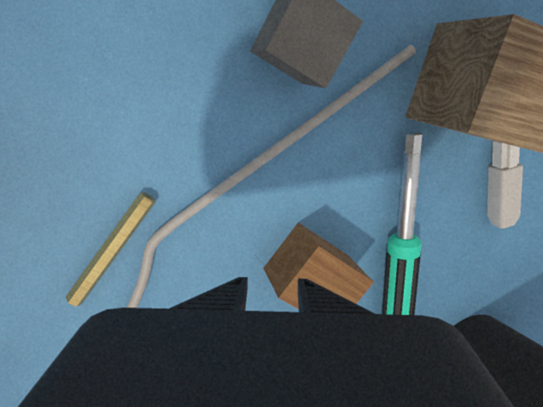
depth from camera for the spot at 171,273
Report lengths in cm. Answer in a sentence.
Along the camera's viewing axis, the spot at 171,273 is 20.3 centimetres out.

Distance of the plug located at 504,185 from the lens, in cm? Answer in a sentence.
The image puts the plug located at 504,185 at a depth of 22.4 centimetres.

Report the depth value at the screwdriver located at 404,240. Report lengths in cm. Answer in a sentence.
The z-distance from the camera to the screwdriver located at 404,240 is 21.6 centimetres.

How far away does the spot at 509,379 sit from the point where this was shot, in cm? Answer in a sentence.
The camera sees the spot at 509,379 at a depth of 21.9 centimetres.

What's the depth of the cube located at 306,34 in this frame, in cm? Answer in a sentence.
The cube located at 306,34 has a depth from the camera of 15.2 centimetres.

Now find how far the cup located at 516,366 is from the cube located at 306,34. Report lengths in cm. Answer in a sentence.
As the crow flies, the cube located at 306,34 to the cup located at 516,366 is 21.0 centimetres.

In this picture, how far from the camera is the cup located at 516,366, in cm? Answer in a sentence.
The estimated depth of the cup located at 516,366 from the camera is 22.3 centimetres.

Say how far the plug located at 504,185 is from the screwdriver located at 404,240. Report lengths in cm. Answer in a sentence.
The distance from the plug located at 504,185 to the screwdriver located at 404,240 is 6.6 centimetres.

